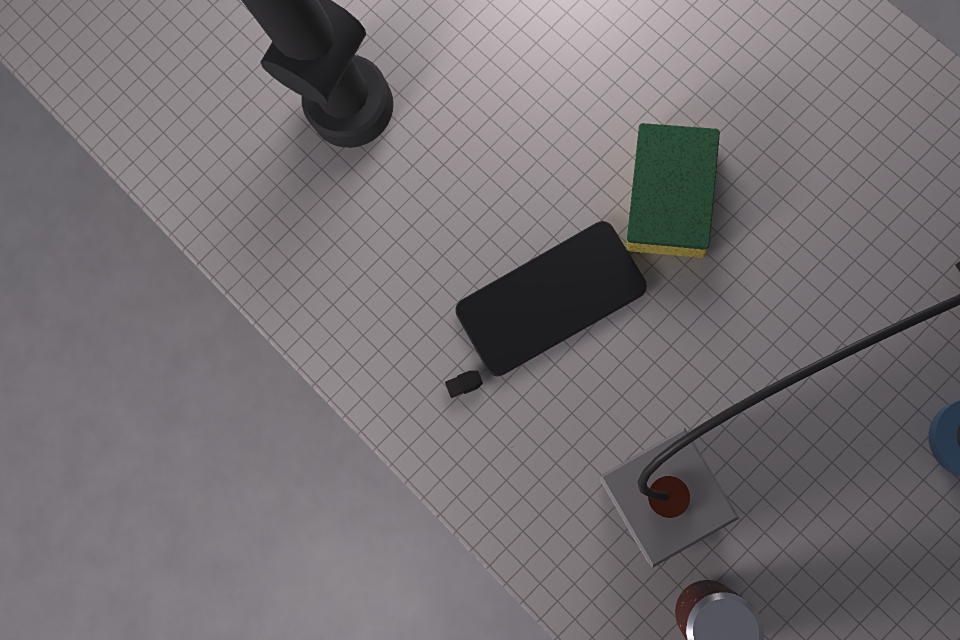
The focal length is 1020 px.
At what distance from the camera does the phone @ column 550, row 298 appear, in cm? 89.3
Is the spot at pixel column 640, row 175 farther from the camera than the spot at pixel column 653, row 531, or is it the other way around? spot at pixel column 640, row 175
In this image, which is closer: the spot at pixel column 673, row 95 or the spot at pixel column 289, row 58? spot at pixel column 289, row 58
Find the depth of the sponge @ column 673, row 190. [cm] 86.8
